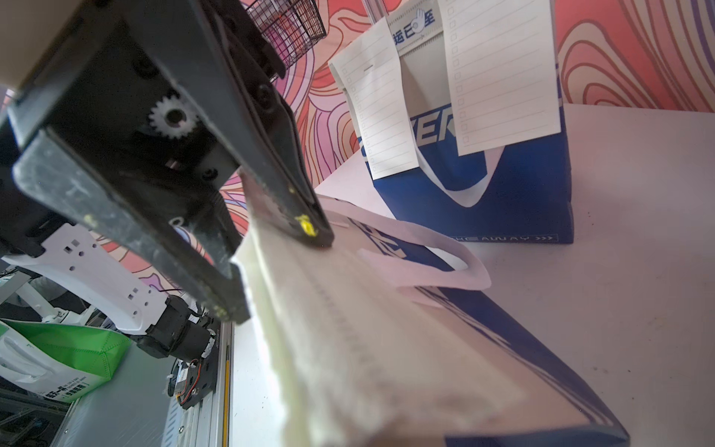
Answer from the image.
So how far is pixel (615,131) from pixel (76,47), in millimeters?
516 millimeters

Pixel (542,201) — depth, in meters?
0.257 meters

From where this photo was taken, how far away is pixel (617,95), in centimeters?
36.1 centimeters

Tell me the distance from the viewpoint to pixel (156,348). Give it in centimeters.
44.4 centimeters

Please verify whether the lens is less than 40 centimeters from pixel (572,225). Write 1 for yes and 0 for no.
1

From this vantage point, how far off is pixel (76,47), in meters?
0.070 meters

